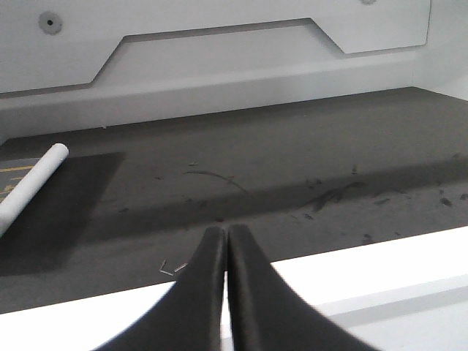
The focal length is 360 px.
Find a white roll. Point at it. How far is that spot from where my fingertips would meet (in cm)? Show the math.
Where the fingertips would meet: at (226, 249), depth ≈ 12.0 cm
White roll: at (20, 197), depth ≈ 56.2 cm
Forward = object depth − fingertip depth = 56.2 − 12.0 = 44.2 cm
Right of the fingertips ≈ -31.9 cm
Down from the fingertips ≈ 2.9 cm
Total distance = √(forward² + right² + down²) = √(44.2² + (-31.9)² + 2.9²) = 54.6 cm
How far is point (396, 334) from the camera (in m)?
0.39
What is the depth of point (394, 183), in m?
0.57
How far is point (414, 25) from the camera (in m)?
1.05
